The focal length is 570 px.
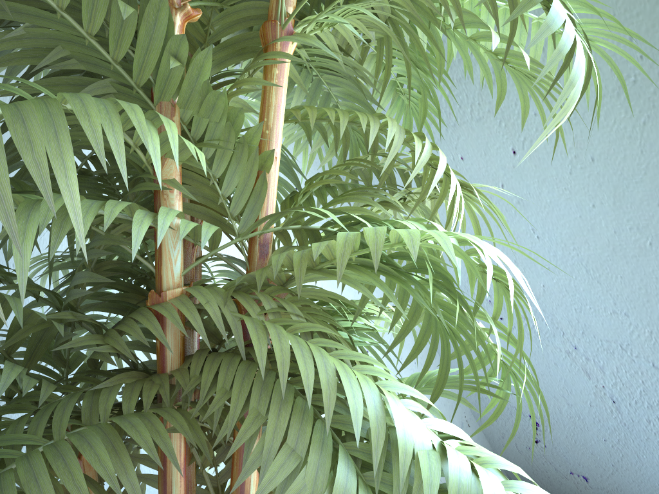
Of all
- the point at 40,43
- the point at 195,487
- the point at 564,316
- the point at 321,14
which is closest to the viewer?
the point at 40,43

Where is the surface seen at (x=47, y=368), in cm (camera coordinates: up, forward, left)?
(-13, 62, 31)

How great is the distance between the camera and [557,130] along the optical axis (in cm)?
64

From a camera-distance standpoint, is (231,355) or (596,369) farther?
(596,369)

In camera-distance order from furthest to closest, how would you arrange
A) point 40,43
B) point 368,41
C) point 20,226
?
point 368,41 > point 40,43 > point 20,226

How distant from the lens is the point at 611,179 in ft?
4.14

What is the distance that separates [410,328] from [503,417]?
1.75m

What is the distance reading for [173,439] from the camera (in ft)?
1.64

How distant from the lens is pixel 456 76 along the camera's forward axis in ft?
4.53

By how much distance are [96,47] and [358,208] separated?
0.31 meters

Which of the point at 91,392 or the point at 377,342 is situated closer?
the point at 91,392

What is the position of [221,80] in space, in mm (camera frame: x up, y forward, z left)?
(506, 1730, 327)

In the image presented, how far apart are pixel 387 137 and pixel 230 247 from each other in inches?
47.5

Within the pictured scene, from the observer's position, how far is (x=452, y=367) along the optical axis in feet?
7.29

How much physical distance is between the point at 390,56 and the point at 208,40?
23cm

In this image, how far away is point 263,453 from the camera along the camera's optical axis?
1.26ft

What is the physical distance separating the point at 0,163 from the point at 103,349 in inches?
9.1

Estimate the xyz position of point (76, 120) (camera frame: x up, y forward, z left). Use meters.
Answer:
(0.10, 0.47, 0.21)

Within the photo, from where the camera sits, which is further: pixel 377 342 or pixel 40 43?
pixel 377 342

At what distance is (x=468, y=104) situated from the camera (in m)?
1.41

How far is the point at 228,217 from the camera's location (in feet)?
1.76

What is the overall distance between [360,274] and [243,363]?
0.41ft

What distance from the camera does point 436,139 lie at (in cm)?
155
